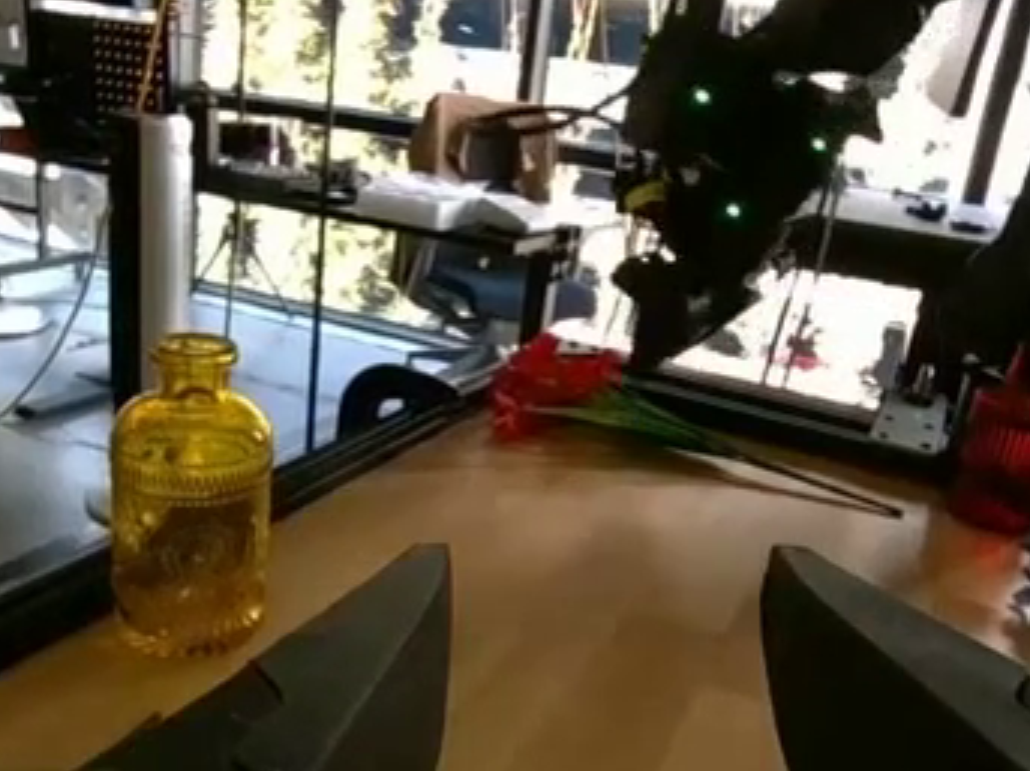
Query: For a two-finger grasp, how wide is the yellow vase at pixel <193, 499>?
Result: roughly 61 mm
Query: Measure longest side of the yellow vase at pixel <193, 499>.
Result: roughly 128 mm
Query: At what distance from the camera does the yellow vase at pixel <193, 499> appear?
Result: roughly 373 mm
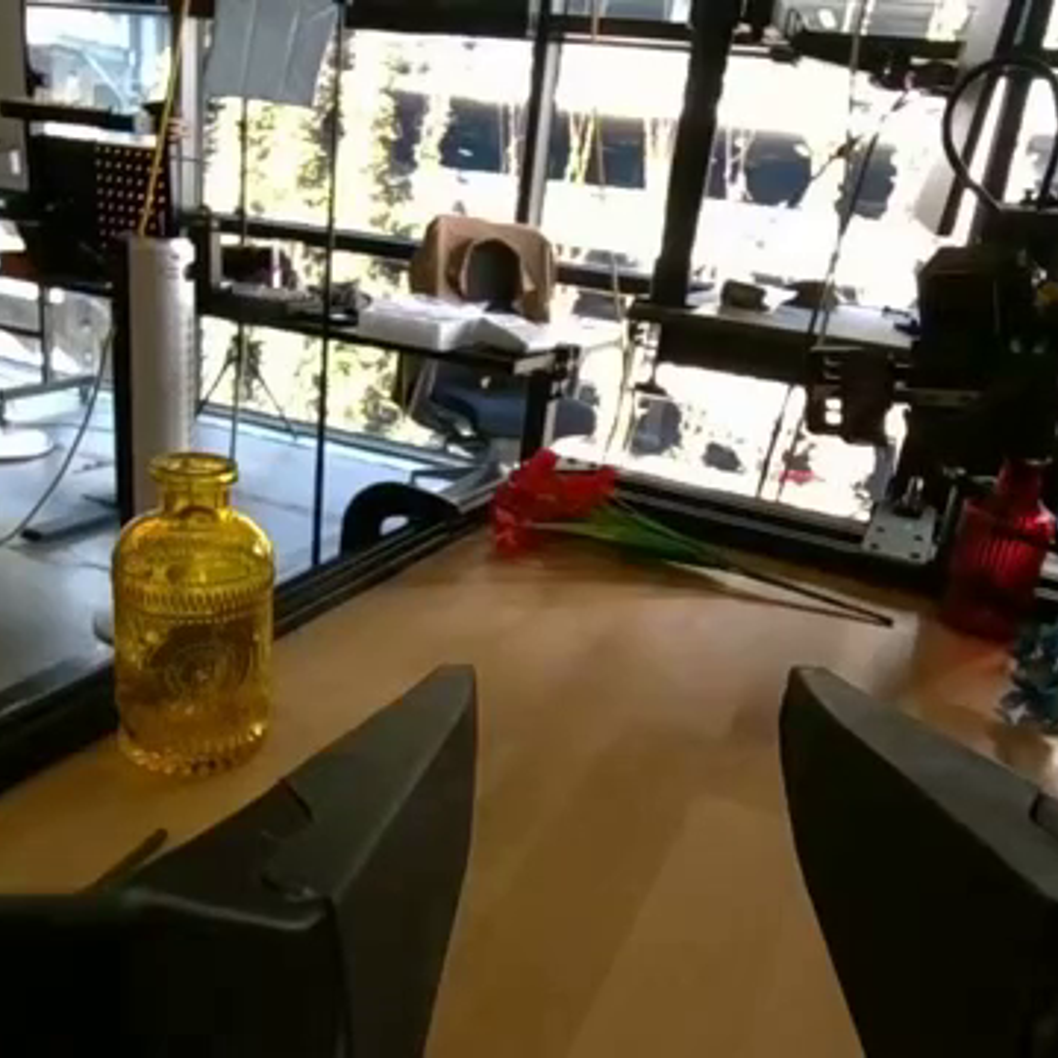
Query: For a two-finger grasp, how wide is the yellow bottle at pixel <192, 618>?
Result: roughly 60 mm
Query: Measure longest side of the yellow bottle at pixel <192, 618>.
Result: roughly 131 mm
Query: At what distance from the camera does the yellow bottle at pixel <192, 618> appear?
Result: roughly 368 mm
